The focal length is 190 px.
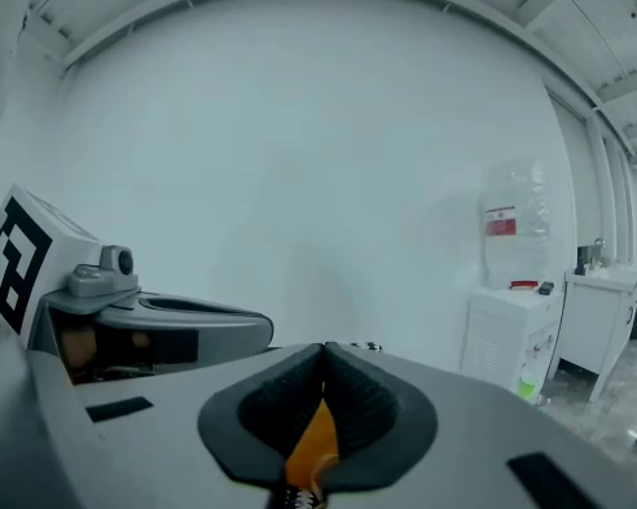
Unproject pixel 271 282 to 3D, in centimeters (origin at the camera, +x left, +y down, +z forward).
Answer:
(19.1, 11.6, 77.5)

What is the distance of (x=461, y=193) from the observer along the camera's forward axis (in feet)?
2.443

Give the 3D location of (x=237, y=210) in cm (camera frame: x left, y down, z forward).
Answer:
(33.2, -17.9, 75.6)

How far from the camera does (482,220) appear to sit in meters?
0.743

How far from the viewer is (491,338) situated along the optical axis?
59.5 centimetres

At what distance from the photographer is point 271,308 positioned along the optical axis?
30.80 inches

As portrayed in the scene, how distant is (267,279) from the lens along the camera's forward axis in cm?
77.3

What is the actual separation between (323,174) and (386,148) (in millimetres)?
299

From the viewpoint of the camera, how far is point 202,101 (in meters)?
0.720

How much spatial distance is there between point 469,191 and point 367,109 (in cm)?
59.9

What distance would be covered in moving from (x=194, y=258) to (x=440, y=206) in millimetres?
1089

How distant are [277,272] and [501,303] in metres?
0.888

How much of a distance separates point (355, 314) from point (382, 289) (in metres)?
0.151

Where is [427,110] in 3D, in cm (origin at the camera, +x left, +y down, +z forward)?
(-52.0, -68.6, 72.7)

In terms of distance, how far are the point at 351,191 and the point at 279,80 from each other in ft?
2.095

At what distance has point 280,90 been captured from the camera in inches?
28.40

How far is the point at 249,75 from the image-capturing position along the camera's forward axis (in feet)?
2.342

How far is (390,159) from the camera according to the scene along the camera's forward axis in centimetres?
74.2
